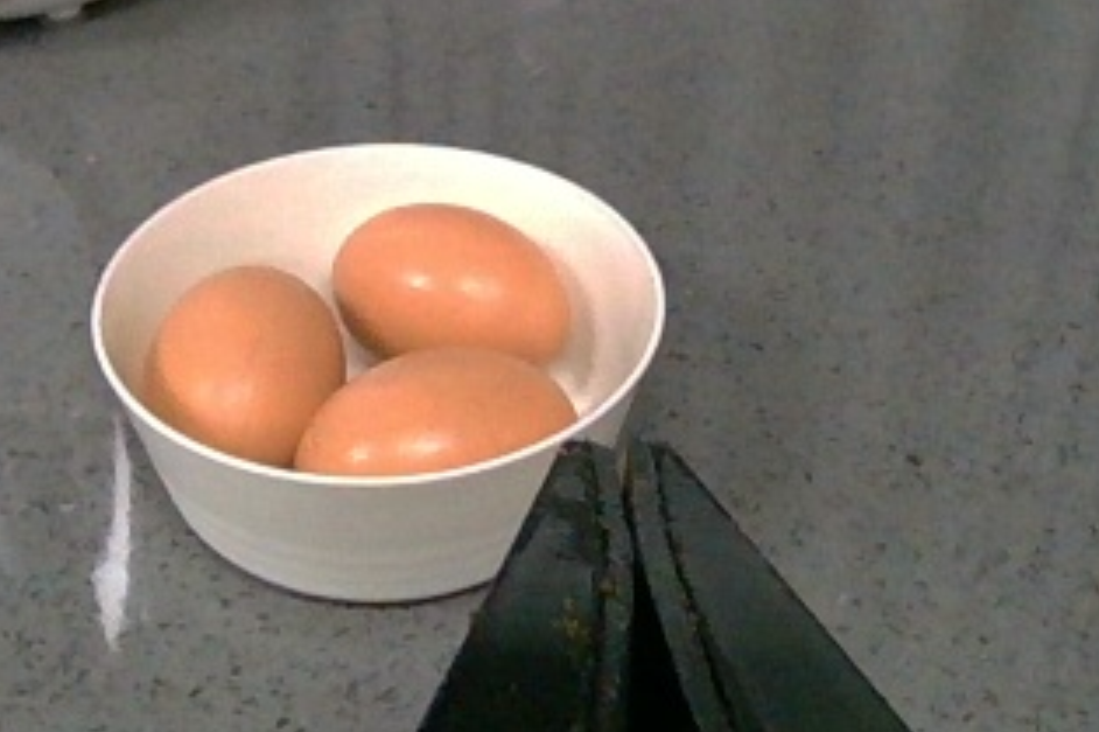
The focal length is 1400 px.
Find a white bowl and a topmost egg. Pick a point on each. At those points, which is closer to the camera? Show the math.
White bowl: pixel (344, 537), depth ≈ 25.7 cm
Topmost egg: pixel (439, 274), depth ≈ 31.6 cm
Comparison: 25.7 < 31.6
Closer: white bowl
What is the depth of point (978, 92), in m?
0.477
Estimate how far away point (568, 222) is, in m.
0.327
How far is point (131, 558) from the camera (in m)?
0.291
